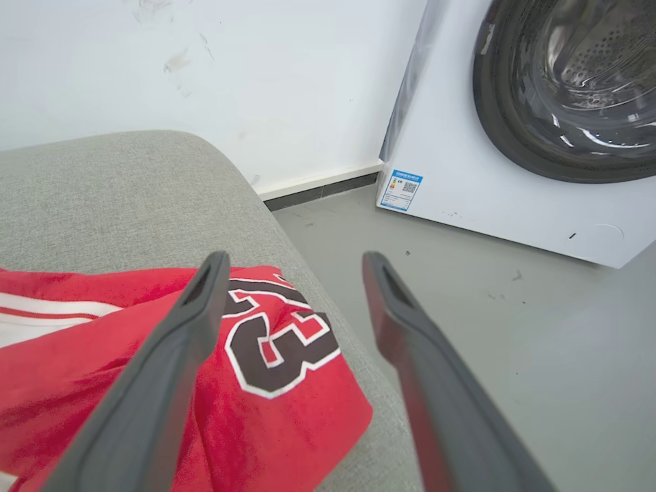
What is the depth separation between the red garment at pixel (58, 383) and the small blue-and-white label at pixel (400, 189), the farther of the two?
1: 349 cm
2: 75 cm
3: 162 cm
2
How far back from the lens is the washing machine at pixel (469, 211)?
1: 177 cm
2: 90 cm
2
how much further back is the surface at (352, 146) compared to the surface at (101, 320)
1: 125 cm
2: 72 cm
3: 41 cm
2
